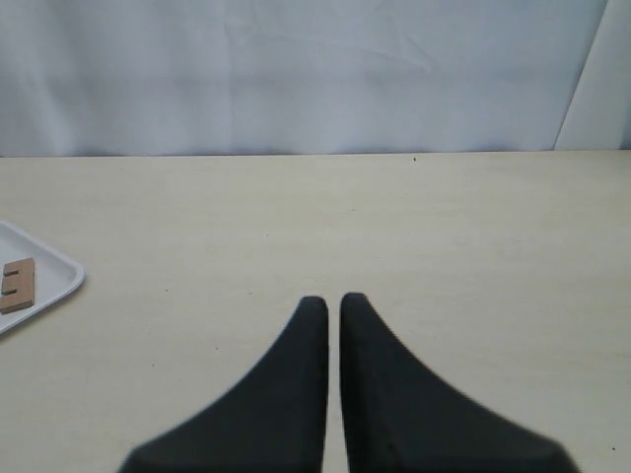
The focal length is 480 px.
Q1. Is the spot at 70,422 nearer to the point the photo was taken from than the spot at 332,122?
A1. yes

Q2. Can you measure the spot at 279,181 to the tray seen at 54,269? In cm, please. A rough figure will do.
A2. 28 centimetres

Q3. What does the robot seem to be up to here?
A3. It's hard to tell, but the gripper is over a mostly empty table, perhaps about to handle the small brown item at the left.

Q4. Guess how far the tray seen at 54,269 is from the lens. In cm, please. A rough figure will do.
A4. 47 centimetres

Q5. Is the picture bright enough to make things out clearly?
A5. Yes, evenly lit and fairly clear.

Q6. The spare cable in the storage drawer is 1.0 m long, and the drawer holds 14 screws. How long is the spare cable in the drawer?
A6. The spare cable is 1.0 m long.

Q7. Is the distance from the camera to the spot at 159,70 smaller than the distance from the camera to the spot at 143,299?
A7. no

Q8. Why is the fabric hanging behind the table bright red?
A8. It isn't red; the hanging fabric is a pale whitish blue-grey.

